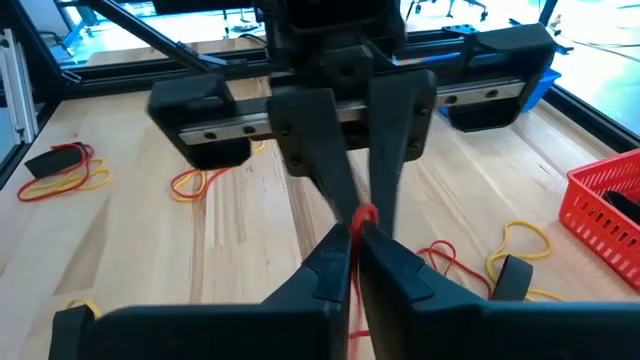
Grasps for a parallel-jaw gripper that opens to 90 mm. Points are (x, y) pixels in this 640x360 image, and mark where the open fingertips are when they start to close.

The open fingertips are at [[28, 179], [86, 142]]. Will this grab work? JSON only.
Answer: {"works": true}

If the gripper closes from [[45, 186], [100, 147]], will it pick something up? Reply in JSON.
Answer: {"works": false, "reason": "slips"}

